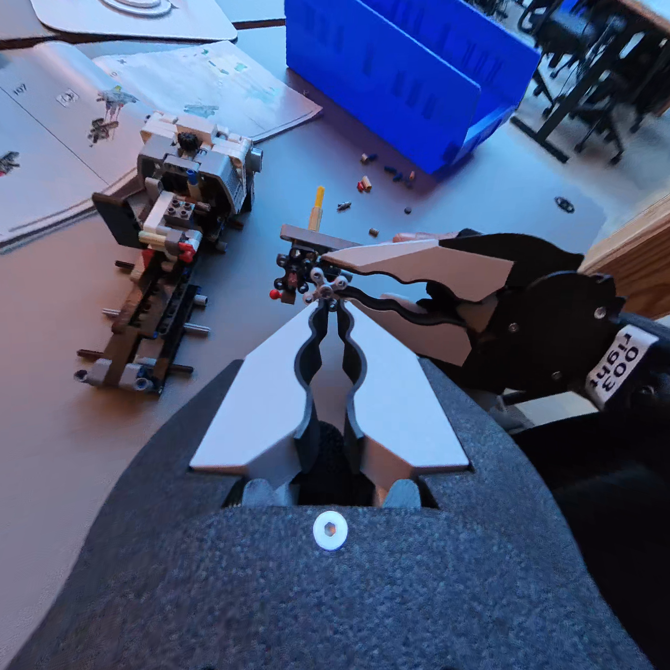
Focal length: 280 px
Prompt: Which sits in front relative to the camera, the yellow axle at (318, 203) or the blue bin at (399, 90)?
Response: the yellow axle

Prompt: Which sits in front relative to the camera, the point at (567, 222) or the open instruction booklet at (54, 145)?
Response: the open instruction booklet at (54, 145)

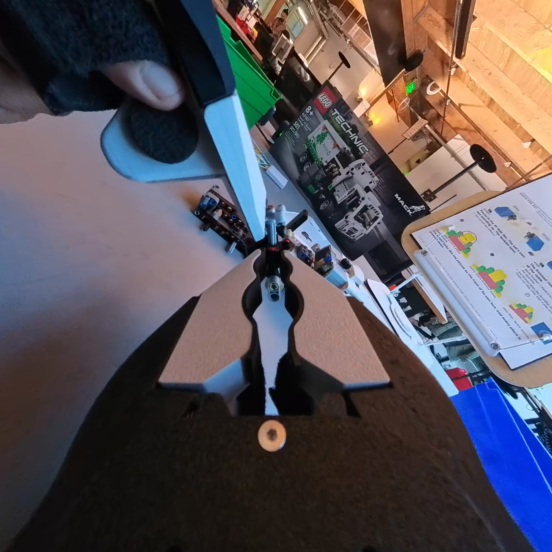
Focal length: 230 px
Prompt: Which sits in front relative to the camera, the green bin at (247, 74) or the point at (238, 257)?
Response: the point at (238, 257)

Prompt: Which sits in front relative to the camera, the instruction board at (492, 268) or the point at (227, 213)?
Response: the point at (227, 213)

